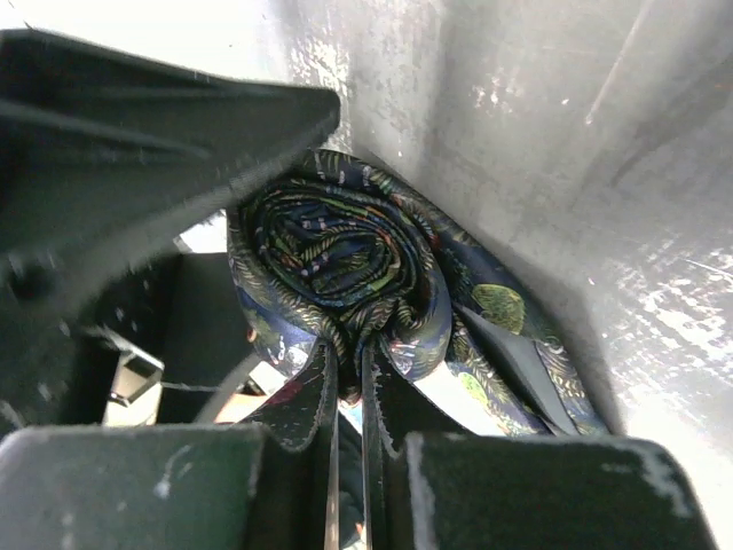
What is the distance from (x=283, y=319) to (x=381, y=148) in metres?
0.06

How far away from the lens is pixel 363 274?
13.1 cm

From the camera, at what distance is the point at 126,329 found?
0.509 feet

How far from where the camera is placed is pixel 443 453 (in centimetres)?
3.3

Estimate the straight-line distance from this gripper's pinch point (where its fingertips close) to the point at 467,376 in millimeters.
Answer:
45

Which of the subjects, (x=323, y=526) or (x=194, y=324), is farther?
(x=194, y=324)

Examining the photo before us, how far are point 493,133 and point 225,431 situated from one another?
0.254 feet

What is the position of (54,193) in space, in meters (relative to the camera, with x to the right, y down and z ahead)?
(-0.064, -0.018, 0.091)

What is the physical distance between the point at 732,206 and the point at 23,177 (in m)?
0.13

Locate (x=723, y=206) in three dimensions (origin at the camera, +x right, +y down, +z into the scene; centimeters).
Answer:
(5.2, -1.0, 6.4)

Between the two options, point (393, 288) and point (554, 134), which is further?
point (393, 288)

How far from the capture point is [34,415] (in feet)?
0.38

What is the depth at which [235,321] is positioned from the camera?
176mm

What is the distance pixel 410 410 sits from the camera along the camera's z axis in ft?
0.27

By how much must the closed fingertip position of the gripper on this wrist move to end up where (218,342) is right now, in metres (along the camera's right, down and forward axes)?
(-0.054, 0.004, 0.025)

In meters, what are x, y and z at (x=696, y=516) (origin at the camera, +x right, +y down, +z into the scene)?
(0.023, 0.017, 0.031)

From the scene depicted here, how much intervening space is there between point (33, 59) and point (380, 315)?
0.338 ft

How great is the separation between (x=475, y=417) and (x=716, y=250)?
6.65 inches

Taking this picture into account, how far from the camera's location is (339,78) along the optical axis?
118 mm

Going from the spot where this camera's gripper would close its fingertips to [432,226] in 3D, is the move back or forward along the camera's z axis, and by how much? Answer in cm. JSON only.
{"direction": "back", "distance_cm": 2.6}

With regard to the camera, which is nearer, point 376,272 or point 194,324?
point 376,272

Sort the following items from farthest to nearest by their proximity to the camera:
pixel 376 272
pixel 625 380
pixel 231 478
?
pixel 376 272, pixel 625 380, pixel 231 478

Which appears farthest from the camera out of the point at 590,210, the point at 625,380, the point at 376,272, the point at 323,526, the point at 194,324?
the point at 194,324

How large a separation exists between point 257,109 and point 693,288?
9.7 centimetres

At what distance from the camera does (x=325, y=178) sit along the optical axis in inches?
5.19

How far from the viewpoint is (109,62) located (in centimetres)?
10.6

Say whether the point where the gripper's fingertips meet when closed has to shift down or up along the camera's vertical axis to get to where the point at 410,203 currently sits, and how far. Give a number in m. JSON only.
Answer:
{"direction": "up", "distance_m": 0.041}
